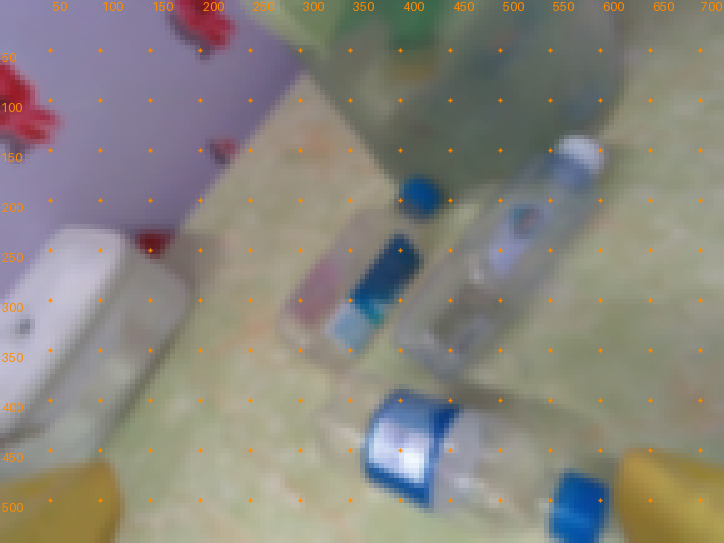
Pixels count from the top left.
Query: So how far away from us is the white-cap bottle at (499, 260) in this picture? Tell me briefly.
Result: 0.296 m from the camera.
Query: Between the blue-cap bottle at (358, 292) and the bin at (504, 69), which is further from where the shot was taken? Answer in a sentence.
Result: The blue-cap bottle is more distant.
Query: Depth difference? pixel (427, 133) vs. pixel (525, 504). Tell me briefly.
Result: About 0.131 m further away.
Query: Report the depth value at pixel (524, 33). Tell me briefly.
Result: 0.294 m, roughly.
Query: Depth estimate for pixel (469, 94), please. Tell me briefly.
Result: Estimated at 0.316 m.
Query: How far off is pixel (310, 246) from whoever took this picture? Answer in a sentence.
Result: The depth is 0.479 m.
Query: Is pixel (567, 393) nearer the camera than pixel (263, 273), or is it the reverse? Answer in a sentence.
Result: Pixel (567, 393) is the nearer one.
